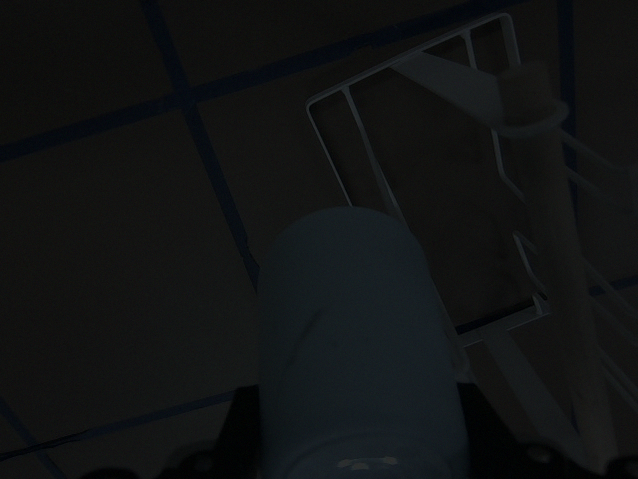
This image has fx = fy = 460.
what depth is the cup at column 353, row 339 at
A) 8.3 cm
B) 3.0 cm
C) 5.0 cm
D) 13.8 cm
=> D
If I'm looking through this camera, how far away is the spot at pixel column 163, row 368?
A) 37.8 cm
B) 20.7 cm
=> A
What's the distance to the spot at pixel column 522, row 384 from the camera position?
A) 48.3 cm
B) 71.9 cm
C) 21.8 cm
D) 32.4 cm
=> D
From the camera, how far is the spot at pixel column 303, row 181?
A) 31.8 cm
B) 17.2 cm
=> A
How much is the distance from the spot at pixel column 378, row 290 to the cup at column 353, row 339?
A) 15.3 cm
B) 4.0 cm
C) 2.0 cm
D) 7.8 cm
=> C
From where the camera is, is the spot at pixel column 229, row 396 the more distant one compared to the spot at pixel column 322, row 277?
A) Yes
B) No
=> A
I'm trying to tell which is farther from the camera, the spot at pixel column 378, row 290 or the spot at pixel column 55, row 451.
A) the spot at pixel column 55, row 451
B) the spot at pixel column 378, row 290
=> A
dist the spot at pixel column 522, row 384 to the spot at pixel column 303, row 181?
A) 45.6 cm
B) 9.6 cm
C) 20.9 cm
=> C
